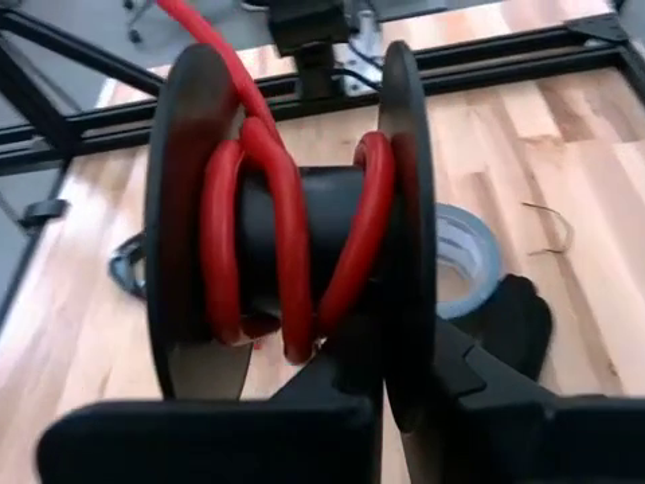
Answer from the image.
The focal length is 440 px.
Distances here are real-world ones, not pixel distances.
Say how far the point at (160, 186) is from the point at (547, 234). Between the point at (160, 186) and the point at (547, 234), the distance is 410 mm.
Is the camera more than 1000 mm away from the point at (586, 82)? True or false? false
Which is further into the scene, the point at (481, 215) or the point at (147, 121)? Looking at the point at (481, 215) and the point at (147, 121), the one further back is the point at (147, 121).
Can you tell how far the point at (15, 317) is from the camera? The point at (15, 317) lies at roughly 482 mm from the camera.
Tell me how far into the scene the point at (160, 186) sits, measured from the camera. The camera is separated from the point at (160, 186) by 78 mm.
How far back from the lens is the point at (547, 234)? The distance between the lens and the point at (547, 234) is 407 mm.
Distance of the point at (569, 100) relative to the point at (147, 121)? The straight-line distance between the point at (147, 121) and the point at (569, 100) is 550 mm.
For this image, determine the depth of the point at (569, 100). The point at (569, 100) is at a depth of 496 mm.
